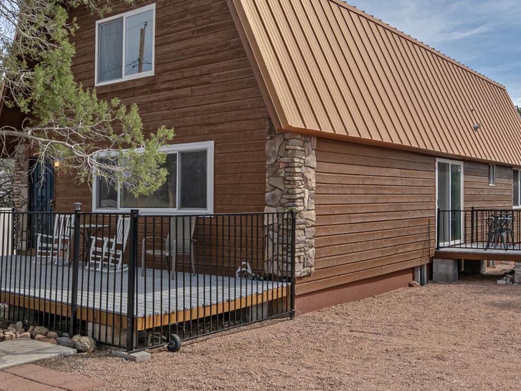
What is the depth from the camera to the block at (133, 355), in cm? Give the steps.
Edge pixels: (111, 355), (151, 355)
Real span across the view: about 42.2 cm
Span in pixels = 151 - 111 = 40 px
Focal length: about 550 px
Distance from the camera = focal length * real span / span in pixels = 550 * 42.2 / 40 = 580.2 cm
